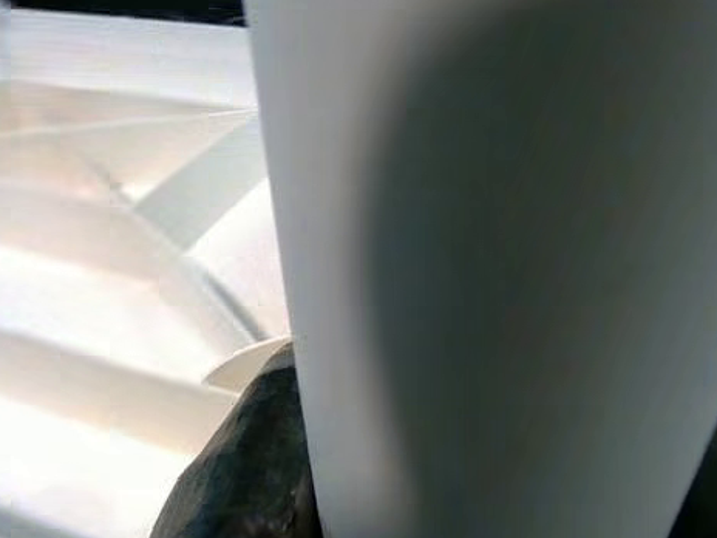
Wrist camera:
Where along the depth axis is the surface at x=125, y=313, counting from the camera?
approx. 20.8 cm
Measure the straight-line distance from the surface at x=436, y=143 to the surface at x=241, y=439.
approx. 3.8 cm
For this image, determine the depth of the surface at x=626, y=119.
approx. 4.0 cm
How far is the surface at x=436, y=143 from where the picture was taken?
approx. 4.4 cm
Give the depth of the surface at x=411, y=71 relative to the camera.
approx. 4.3 cm
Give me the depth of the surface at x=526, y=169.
approx. 4.2 cm
